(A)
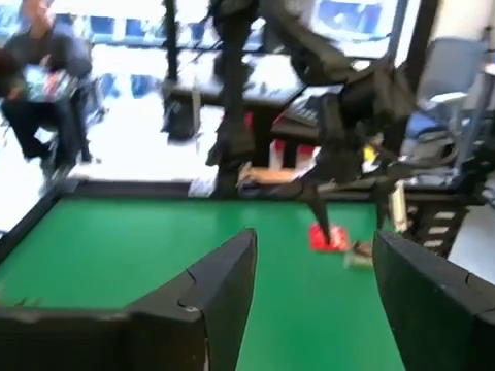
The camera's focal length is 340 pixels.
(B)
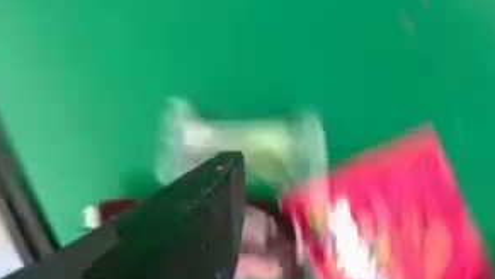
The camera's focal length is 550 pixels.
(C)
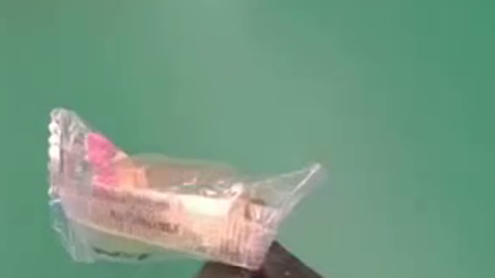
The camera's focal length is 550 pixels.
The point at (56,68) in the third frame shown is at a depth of 230 millimetres.
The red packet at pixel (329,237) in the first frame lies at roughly 503 millimetres from the camera.
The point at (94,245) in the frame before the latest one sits 71 millimetres from the camera.
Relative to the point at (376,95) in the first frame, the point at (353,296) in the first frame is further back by 127 millimetres.
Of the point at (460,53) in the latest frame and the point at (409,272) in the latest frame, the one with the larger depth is the point at (460,53) in the latest frame.
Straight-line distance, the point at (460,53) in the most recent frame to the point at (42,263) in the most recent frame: 188 millimetres.
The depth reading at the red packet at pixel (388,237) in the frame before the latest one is 239 millimetres.
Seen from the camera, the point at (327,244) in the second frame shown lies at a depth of 246 millimetres.
